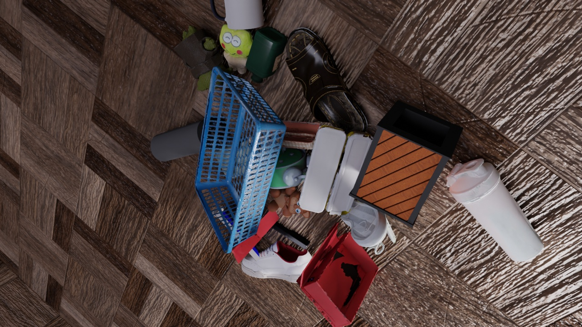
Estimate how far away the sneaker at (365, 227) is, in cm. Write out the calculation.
Edges: (340, 215), (384, 239)
Real size parallel to the image plane: about 10.9 cm
Apparent size = sqrt((384 - 340)^2 + (239 - 215)^2) = 50 px
Focal length: about 420 px
Depth = focal length * real size / apparent size = 420 * 10.9 / 50 = 91.6 cm
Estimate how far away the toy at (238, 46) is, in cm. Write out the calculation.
Edges: (239, 29), (239, 73)
Real size parallel to the image plane: about 10.3 cm
Apparent size = 73 - 29 = 44 px
Depth = focal length * real size / apparent size = 420 * 10.3 / 44 = 98.3 cm
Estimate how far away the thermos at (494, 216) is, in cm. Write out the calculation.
Edges: (457, 163), (539, 252)
Real size parallel to the image plane: about 24.0 cm
Apparent size = sqrt((539 - 457)^2 + (252 - 163)^2) = 121 px
Depth = focal length * real size / apparent size = 420 * 24.0 / 121 = 83.3 cm
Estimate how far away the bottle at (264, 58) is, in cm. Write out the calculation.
Edges: (274, 28), (257, 82)
Real size parallel to the image plane: about 12.8 cm
Apparent size = sqrt((274 - 257)^2 + (82 - 28)^2) = 57 px
Depth = focal length * real size / apparent size = 420 * 12.8 / 57 = 94.3 cm
